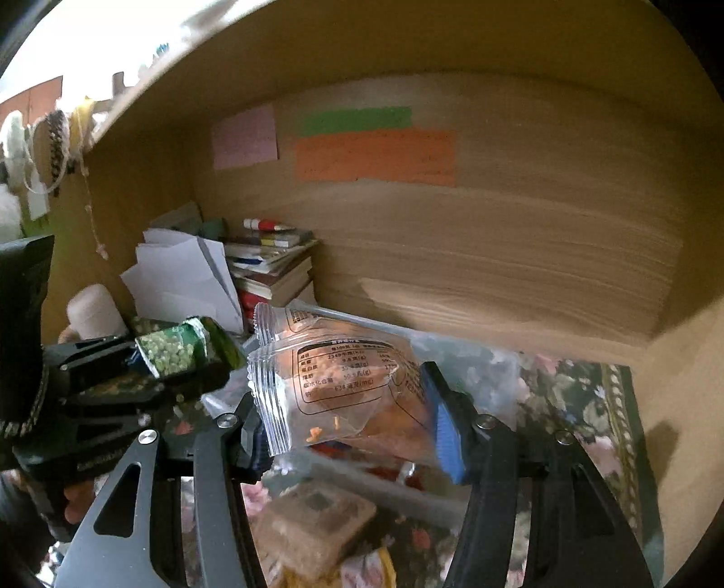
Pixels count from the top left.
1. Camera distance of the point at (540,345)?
roughly 309 millimeters
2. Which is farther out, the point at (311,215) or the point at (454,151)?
the point at (311,215)
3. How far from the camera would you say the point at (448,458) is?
roughly 72 millimeters
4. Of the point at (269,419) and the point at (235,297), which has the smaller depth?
the point at (269,419)
